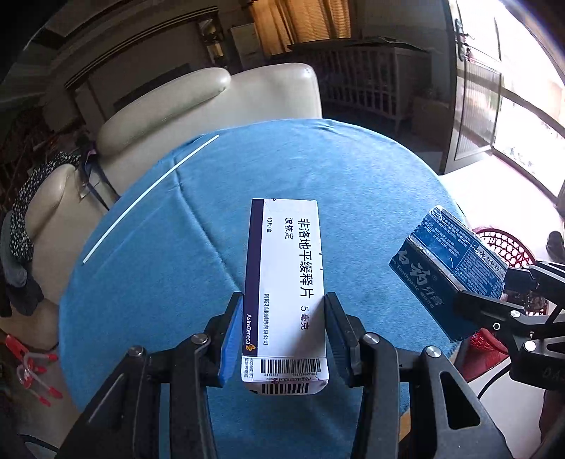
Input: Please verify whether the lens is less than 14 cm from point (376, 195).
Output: no
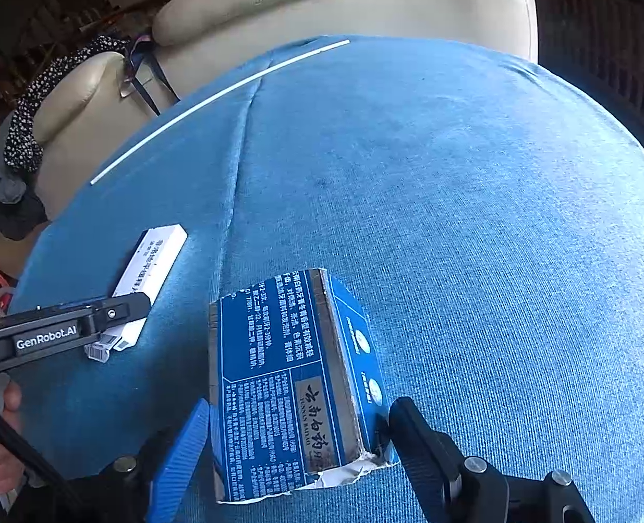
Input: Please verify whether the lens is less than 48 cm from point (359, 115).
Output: yes
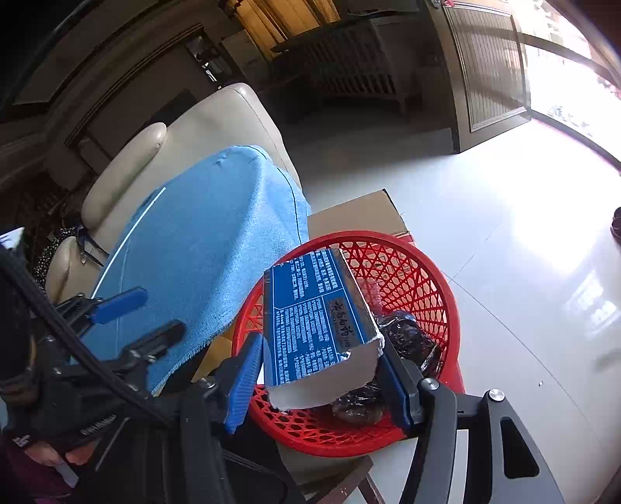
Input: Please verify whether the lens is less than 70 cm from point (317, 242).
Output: yes
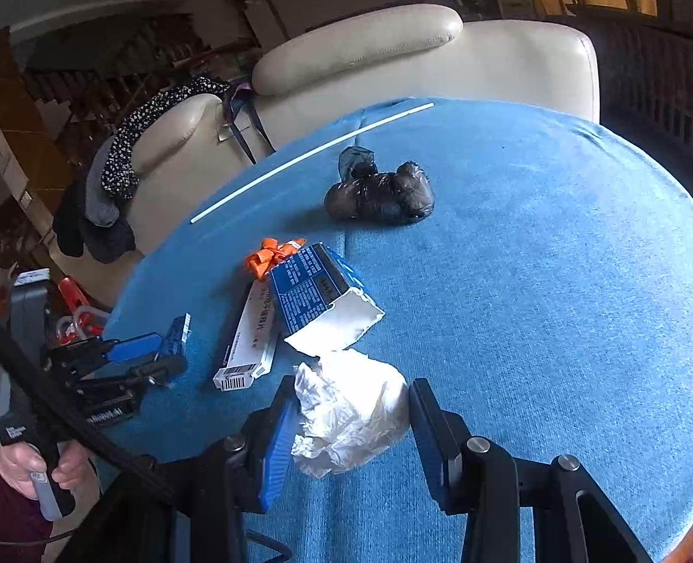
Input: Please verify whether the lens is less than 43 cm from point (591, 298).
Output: yes
